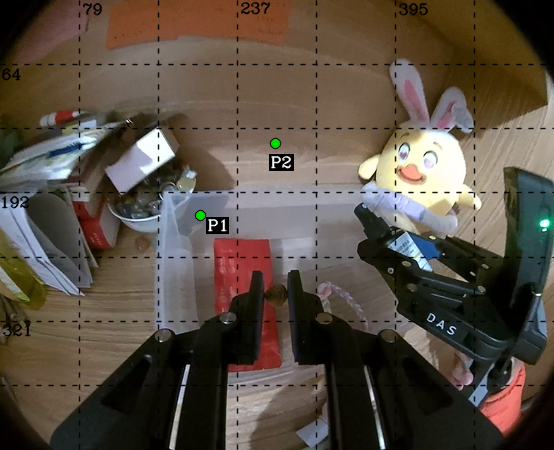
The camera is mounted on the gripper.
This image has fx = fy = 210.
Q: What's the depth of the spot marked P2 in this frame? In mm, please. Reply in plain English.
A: Looks like 289 millimeters.
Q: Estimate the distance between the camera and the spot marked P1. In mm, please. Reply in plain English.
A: I'd say 196 millimeters.
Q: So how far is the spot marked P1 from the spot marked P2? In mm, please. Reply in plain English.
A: roughly 158 millimeters
